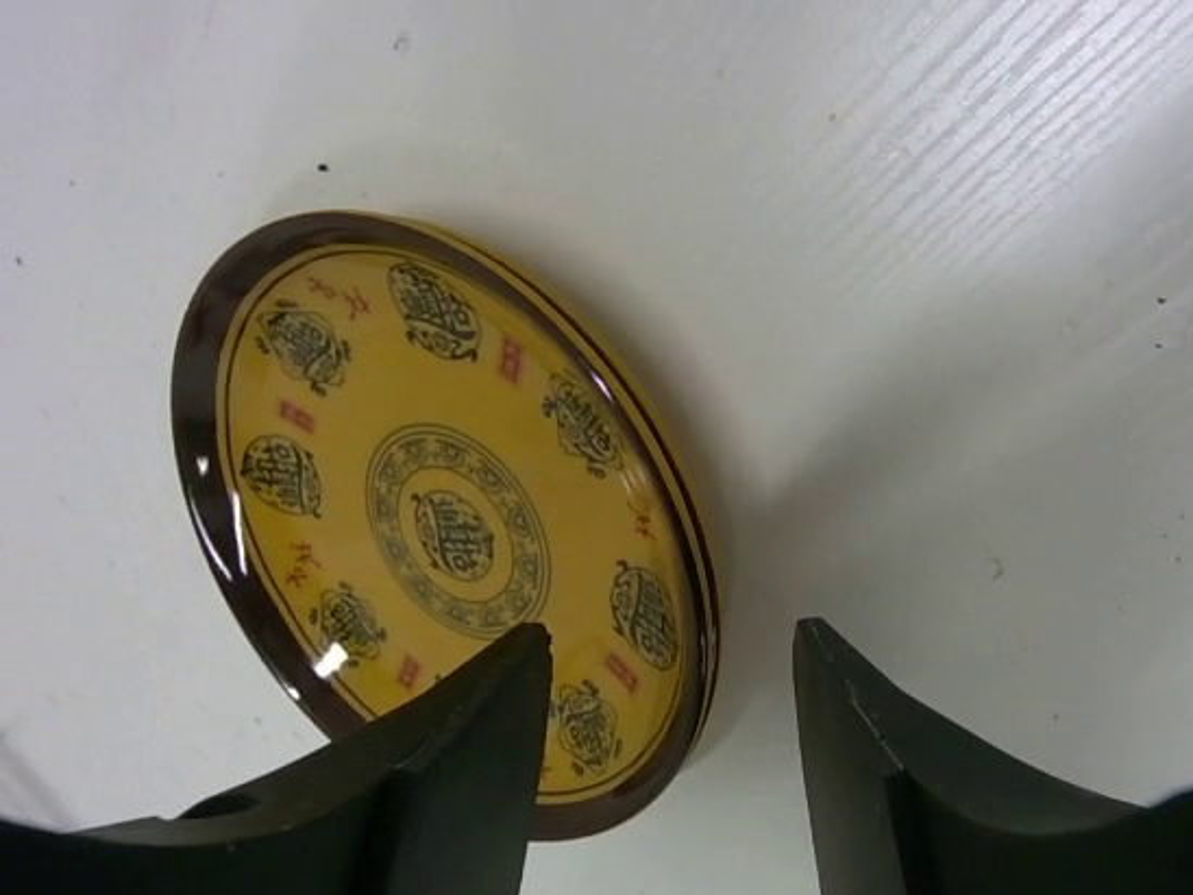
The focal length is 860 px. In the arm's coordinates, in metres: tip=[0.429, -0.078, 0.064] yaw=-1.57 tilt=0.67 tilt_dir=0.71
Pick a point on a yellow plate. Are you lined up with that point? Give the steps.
Yellow plate: at (423, 467)
Going straight down, the gripper lands at: (726, 589)
Error right in the picture ~ -0.080 m
Error up in the picture ~ 0.013 m
Picture right, in the arm's axes = (cos(yaw), sin(yaw)) = (cos(-1.57), sin(-1.57)) = (0.001, -1.000)
Picture up, in the arm's axes = (-sin(yaw), cos(yaw)) = (1.000, 0.001)
Move = error right * picture right + error up * picture up = -0.080 * (0.001, -1.000) + 0.013 * (1.000, 0.001) = (0.013, 0.080) m
New position = tip + move = (0.429, -0.078) + (0.013, 0.080) = (0.442, 0.002) m
Distance to move = sqrt(0.013**2 + 0.080**2) = 0.081 m
Lined up (within 0.02 m)? 0.081 >= 0.02, so no
